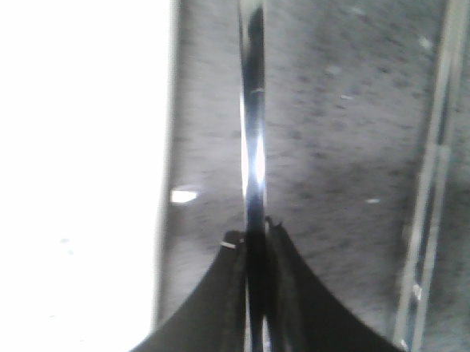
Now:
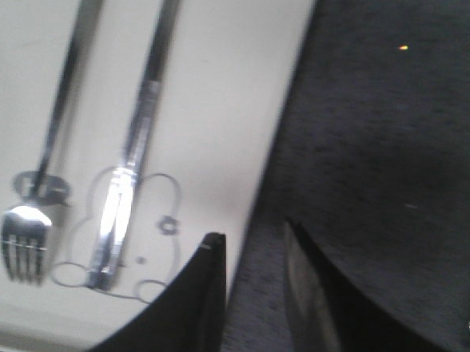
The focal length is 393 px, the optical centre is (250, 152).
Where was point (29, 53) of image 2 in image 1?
out of view
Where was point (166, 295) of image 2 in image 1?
on the gripper
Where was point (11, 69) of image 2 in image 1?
out of view
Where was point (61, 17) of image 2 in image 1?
out of view
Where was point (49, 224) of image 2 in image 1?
out of view
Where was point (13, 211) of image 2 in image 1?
out of view
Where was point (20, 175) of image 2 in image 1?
out of view
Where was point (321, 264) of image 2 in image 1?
on the gripper
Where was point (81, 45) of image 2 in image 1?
out of view
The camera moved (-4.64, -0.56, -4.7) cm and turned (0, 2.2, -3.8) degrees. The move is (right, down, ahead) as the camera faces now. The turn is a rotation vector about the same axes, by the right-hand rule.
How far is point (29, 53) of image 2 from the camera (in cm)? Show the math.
Same point in image 1: out of view, so can't triangulate
Depth by eye ≈ 20.8 cm
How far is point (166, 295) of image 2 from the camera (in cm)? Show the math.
Same point in image 1: it moves with the camera, so can't triangulate
Depth by eye ≈ 8.0 cm
